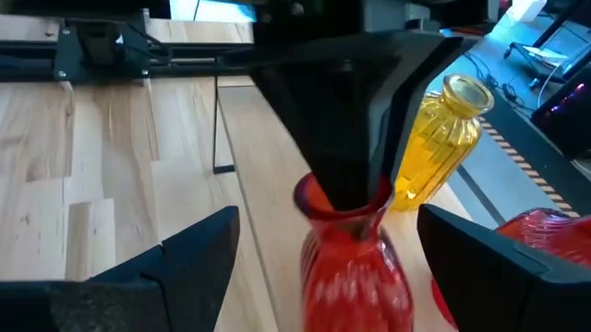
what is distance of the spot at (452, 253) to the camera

8.5 cm.

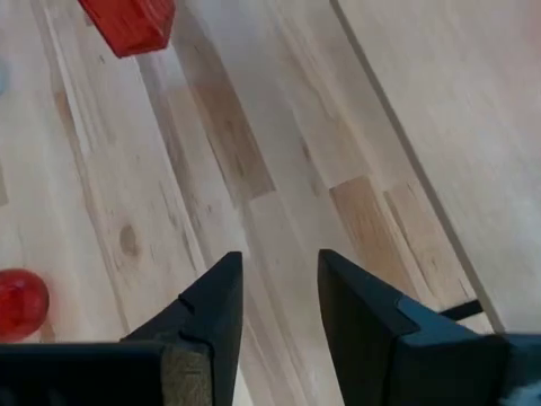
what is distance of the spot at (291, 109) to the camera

36.8 cm.

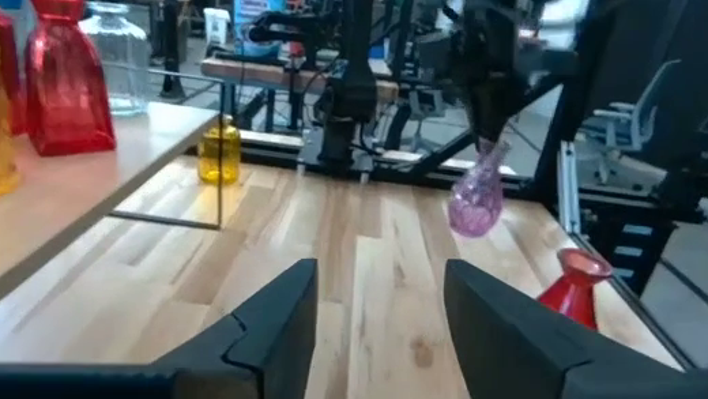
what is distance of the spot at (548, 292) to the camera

39.3 cm.

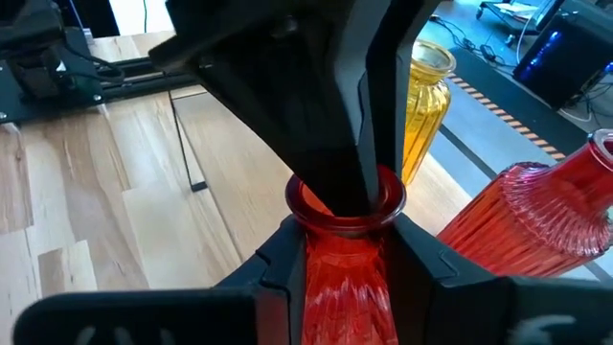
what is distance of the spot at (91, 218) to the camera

35.5 cm.

